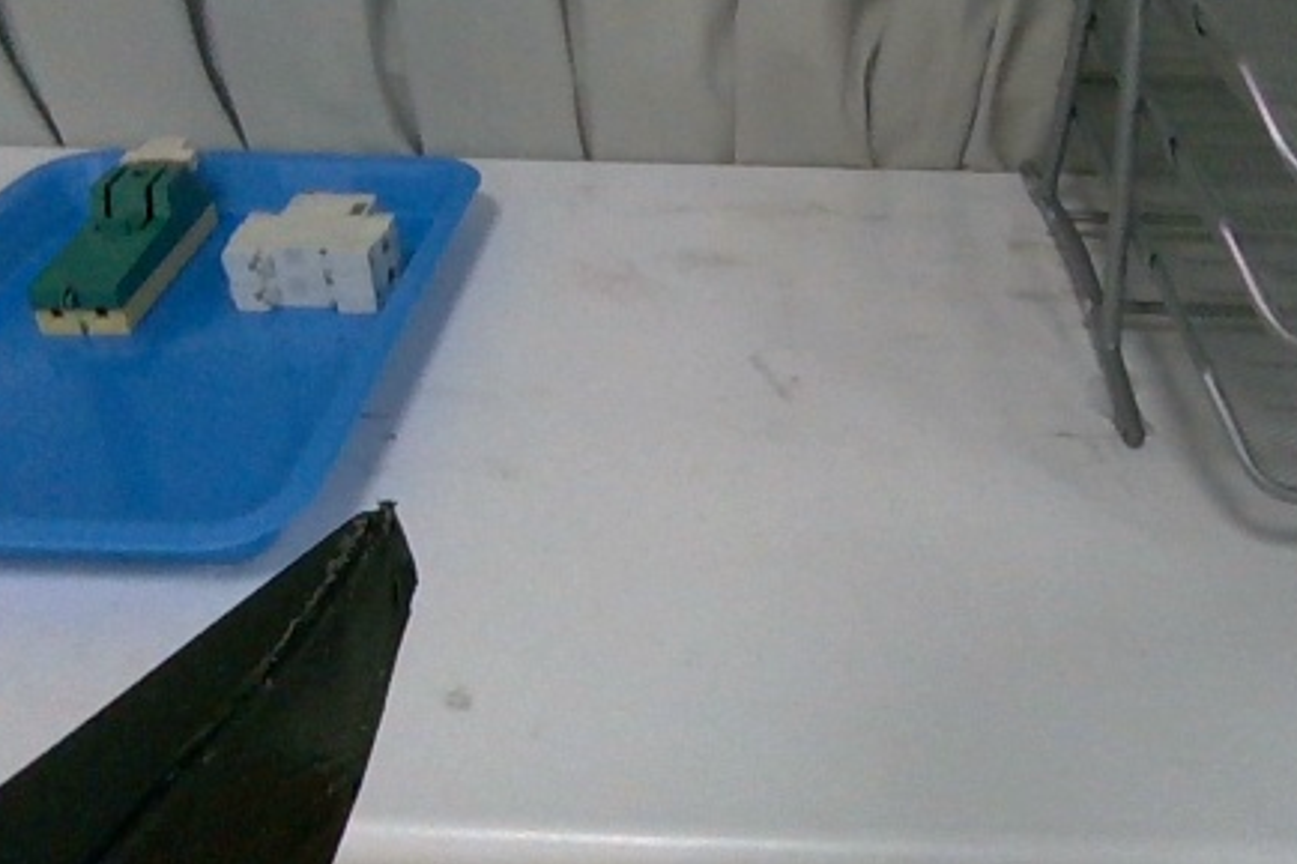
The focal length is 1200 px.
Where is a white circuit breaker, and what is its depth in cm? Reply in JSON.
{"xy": [327, 252], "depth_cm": 60.7}
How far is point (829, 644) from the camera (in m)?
0.436
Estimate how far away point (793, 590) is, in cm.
45.9
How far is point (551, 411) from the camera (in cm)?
55.6
